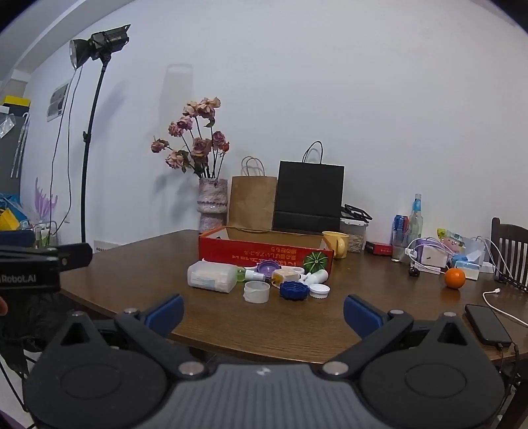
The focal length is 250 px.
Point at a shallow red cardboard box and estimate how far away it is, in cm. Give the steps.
Position in the image: (228, 245)
Edge pixels: (198, 242), (332, 256)
Size in pixels = sqrt((332 - 198)^2 + (256 - 242)^2) = 135 px
Actual size ≈ 32.8 cm
Distance = focal length * actual size / size in pixels = 250 * 32.8 / 135 = 60.7 cm
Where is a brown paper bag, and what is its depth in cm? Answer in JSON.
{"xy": [251, 204], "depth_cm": 102.1}
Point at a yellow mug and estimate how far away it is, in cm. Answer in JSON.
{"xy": [338, 240], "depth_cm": 77.1}
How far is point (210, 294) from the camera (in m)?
0.439
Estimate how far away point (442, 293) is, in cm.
48.8
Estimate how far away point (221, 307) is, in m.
0.392
